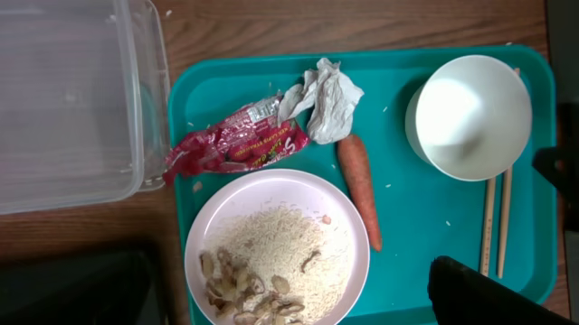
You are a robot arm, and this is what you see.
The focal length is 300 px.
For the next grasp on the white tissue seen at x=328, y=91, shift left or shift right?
My answer: right.
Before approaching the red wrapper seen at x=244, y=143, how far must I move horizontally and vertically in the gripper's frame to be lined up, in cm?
Shift 4.4 centimetres to the left and 3.6 centimetres down.
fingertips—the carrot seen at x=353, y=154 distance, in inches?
Close to 8.2 inches.
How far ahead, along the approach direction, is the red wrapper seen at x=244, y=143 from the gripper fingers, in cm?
19.3 centimetres along the approach axis.
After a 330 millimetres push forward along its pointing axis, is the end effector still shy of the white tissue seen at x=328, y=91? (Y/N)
N
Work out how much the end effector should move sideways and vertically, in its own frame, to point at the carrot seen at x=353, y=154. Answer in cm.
Aligning the claw with the carrot seen at x=353, y=154 in the gripper's frame takes 6.2 centimetres to the right and 4.8 centimetres down.
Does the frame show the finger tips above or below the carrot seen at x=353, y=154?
In the frame, the finger tips are below the carrot seen at x=353, y=154.
